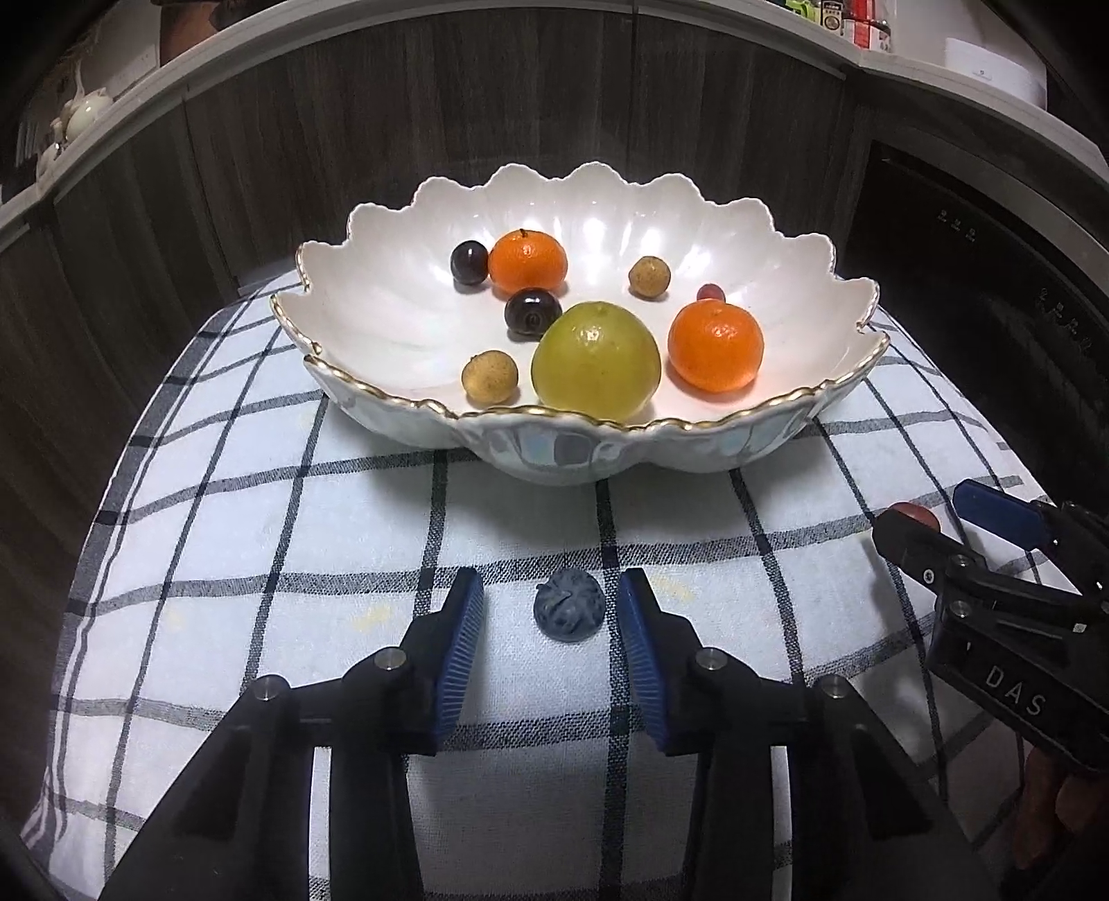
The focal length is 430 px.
Horizontal move in the image needed to bring the blueberry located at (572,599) to the checked cloth located at (260,536): left.
Which way the blueberry moves to reach the scalloped white bowl located at (382,326), left or right in the image: left.
To place the green fruit located at (595,364) at the scalloped white bowl located at (382,326), the robot would have to move it horizontally to the left in the image.
Looking at the image, the green fruit located at (595,364) is positioned relative to the checked cloth located at (260,536) in this vertical direction: up.
